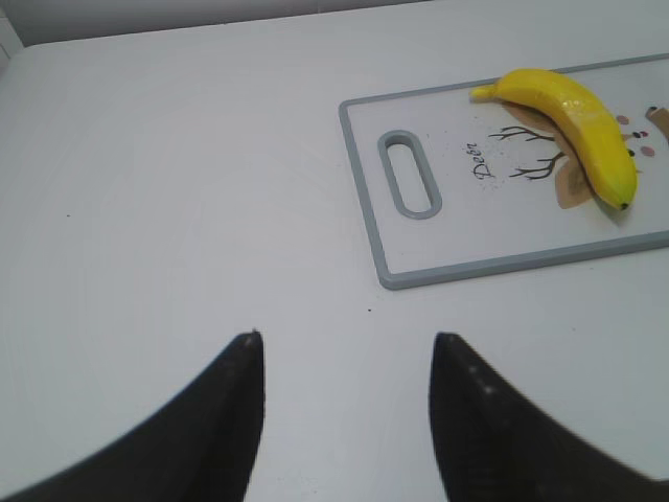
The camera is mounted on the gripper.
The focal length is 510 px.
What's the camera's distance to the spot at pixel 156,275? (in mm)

The camera is 417 mm from the spot at pixel 156,275.

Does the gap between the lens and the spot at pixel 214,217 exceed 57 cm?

no

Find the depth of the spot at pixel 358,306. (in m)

I'd estimate 0.39 m.

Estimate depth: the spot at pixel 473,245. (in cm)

Close to 41 cm.

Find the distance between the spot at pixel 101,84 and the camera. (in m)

About 0.59 m.

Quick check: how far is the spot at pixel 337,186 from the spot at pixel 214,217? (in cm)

Somewhere around 11 cm.

